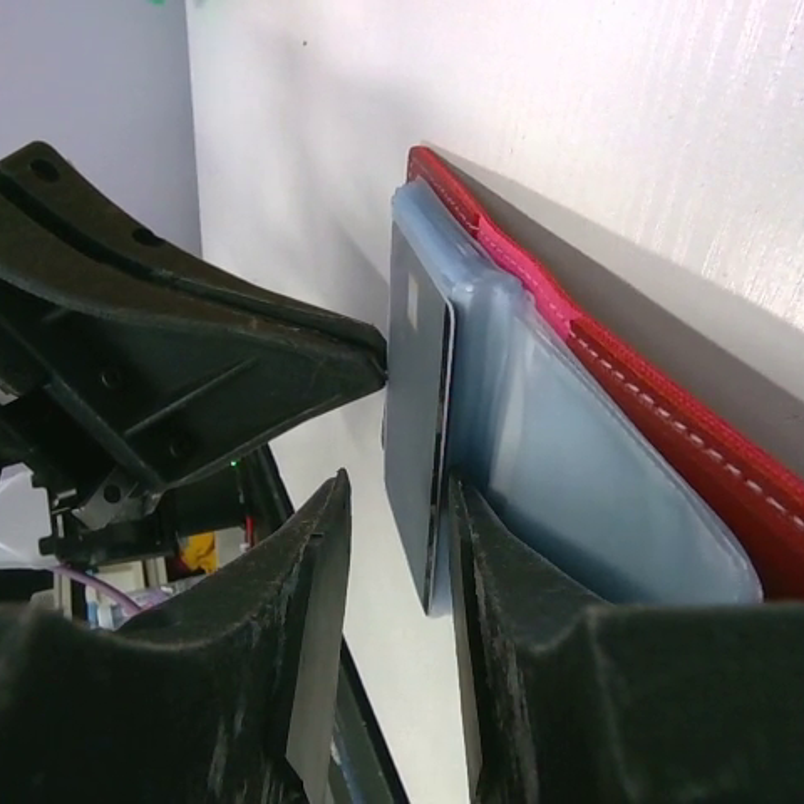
Operator: Is the target, the card holder at pixel (541, 439), left or right of where the fingers are? Return JSON.
Robot: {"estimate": "right"}
Operator: Please tell me the depth of the card holder at pixel (541, 439) as seen from the camera. [cm] Return JSON.
Robot: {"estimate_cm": 12.3}
